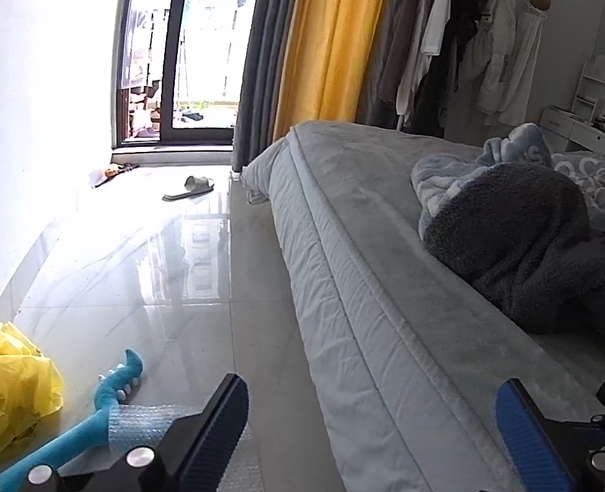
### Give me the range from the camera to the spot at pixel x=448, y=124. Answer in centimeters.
About 208 centimeters.

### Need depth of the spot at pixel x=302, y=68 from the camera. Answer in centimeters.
174 centimeters, roughly.

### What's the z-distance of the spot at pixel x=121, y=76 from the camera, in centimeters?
185 centimeters from the camera.

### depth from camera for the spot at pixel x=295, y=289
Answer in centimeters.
76 centimeters.

